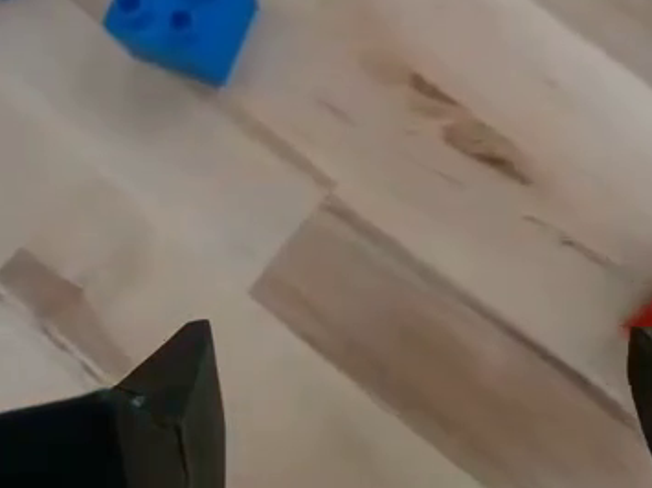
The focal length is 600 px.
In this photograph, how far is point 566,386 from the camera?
0.17 meters

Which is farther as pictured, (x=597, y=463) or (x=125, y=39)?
(x=125, y=39)

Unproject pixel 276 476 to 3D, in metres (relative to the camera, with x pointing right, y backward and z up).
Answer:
(-0.014, -0.180, -0.068)

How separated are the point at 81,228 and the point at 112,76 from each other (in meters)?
0.05

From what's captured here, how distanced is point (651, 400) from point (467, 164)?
0.11 meters

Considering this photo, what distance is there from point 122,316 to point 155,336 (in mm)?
12

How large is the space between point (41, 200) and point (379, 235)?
0.11 meters

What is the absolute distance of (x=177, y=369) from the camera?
8.7 centimetres

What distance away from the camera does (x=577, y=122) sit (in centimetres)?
18.1

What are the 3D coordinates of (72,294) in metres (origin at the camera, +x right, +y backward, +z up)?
(-0.076, -0.198, -0.015)

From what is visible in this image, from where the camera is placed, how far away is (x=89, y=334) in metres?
0.20

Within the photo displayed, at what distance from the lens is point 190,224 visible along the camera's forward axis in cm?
19.6

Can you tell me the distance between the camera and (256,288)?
0.622 ft

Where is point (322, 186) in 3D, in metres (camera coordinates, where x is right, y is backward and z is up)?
(0.000, -0.191, 0.018)

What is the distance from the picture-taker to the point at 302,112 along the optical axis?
196 mm

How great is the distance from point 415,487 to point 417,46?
0.14m

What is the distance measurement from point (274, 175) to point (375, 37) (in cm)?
5.6

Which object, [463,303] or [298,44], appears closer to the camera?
[463,303]

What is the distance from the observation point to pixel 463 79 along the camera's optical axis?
18.9cm

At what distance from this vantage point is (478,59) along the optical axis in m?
0.19
